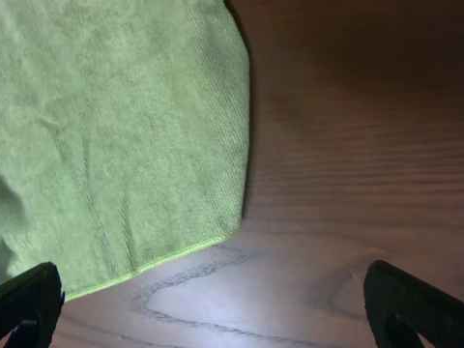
Tell the distance of the fingers tips to the cloth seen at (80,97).
=> about 20.7 centimetres
